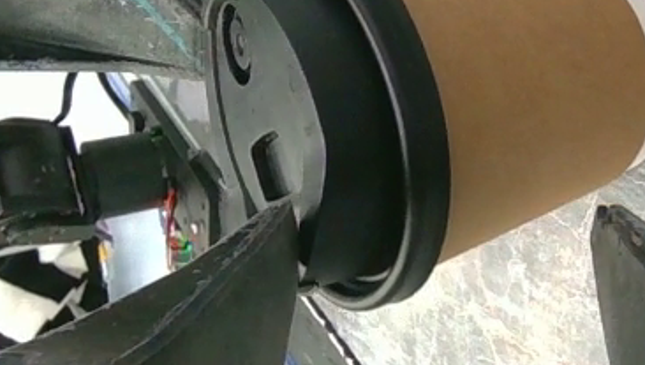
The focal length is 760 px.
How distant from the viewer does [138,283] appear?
87.6 centimetres

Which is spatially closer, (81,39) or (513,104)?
(513,104)

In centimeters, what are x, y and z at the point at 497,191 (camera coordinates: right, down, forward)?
(3.7, 0.2, 15.5)

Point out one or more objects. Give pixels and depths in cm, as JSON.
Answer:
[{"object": "lid", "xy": [326, 124], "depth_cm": 14.0}, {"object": "cup", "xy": [529, 89], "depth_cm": 15.6}]

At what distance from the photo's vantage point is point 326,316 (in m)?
0.437

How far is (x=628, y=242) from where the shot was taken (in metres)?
0.115

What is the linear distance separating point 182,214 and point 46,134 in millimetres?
115

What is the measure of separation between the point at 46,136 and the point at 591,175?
1.605 feet

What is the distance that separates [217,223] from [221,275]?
0.472 m

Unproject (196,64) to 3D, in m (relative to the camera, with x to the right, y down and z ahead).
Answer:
(-0.032, -0.032, 0.209)

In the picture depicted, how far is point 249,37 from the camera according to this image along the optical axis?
0.166 metres

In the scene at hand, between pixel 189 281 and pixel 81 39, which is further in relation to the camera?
pixel 81 39

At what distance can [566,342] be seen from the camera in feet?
0.831

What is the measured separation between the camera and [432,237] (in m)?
0.146

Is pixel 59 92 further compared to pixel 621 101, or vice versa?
pixel 59 92

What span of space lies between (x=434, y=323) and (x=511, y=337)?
5.3 centimetres

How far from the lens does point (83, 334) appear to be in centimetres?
9.1

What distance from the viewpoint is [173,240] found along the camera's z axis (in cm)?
67.0
